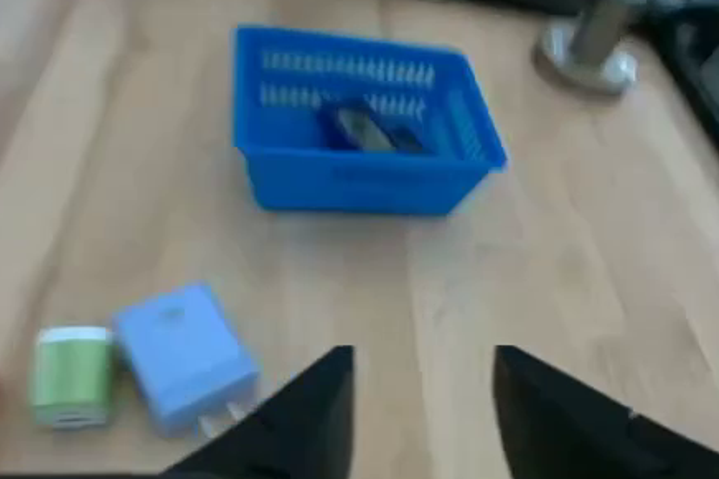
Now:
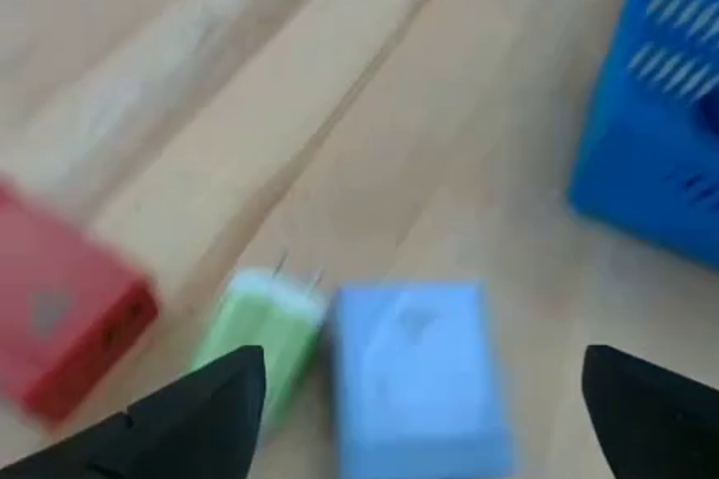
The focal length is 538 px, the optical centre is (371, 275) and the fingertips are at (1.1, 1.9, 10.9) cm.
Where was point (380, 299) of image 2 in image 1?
[141, 312]
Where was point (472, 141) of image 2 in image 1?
[180, 188]
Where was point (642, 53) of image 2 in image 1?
[264, 92]
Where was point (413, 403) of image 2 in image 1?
[182, 360]
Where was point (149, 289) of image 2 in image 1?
out of view
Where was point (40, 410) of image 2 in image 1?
out of view
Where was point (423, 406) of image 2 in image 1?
[189, 358]
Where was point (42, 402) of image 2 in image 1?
out of view
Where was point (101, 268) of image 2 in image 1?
out of view
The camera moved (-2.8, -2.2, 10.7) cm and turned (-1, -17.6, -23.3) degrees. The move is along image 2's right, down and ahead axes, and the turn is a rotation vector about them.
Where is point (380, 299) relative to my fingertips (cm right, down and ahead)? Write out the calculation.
Same point in image 1: (141, 312)
Lens distortion: small
Corrected for the turn = (141, 312) rotated by (1, 17.6, 23.3) degrees = (320, 245)
Shift in x = 320 − 380 = -60 px
Pixels from centre = 320 − 371 = -51 px
Depth = (focal length × move right − pixels from centre × move ahead) ÷ shift = (538 × (-2.8) − (-51) × 10.7) ÷ (-60) = (-1506.4 − (-545.7)) ÷ (-60) = -960.7 ÷ (-60) = 16.0 cm
Right of the camera = (x − centre x) × depth ÷ focal length = (380 − 371) × 16.0 ÷ 538 = 0.3 cm
Down from the camera = (y − centre y) × depth ÷ focal length = (299 − 275) × 16.0 ÷ 538 = 0.7 cm
From the fingertips = (right, down, depth) − fingertips = (0.3, 0.7, 16.0) − (1.1, 1.9, 10.9) = (-0.8, -1.2, 5.1) cm
Between the fingers? no
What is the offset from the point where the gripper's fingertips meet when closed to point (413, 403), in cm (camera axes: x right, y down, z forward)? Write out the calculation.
Same point in image 1: (182, 360)
Lens distortion: small
Corrected for the turn = (182, 360) rotated by (1, 17.6, 23.3) degrees = (336, 301)
Shift in y = 301 − 403 = -102 px
Pixels from centre = 301 − 275 = 26 px
Depth = (focal length × move down − pixels from centre × move ahead) ÷ shift = (538 × (-2.2) − 26 × 10.7) ÷ (-102) = (-1183.6 − 278.2) ÷ (-102) = -1461.8 ÷ (-102) = 14.3 cm
Right of the camera = (x − centre x) × depth ÷ focal length = (413 − 371) × 14.3 ÷ 538 = 1.1 cm
Down from the camera = (y − centre y) × depth ÷ focal length = (403 − 275) × 14.3 ÷ 538 = 3.4 cm
From the fingertips = (right, down, depth) − fingertips = (1.1, 3.4, 14.3) − (1.1, 1.9, 10.9) = (0.0, 1.5, 3.4) cm
Between the fingers? no
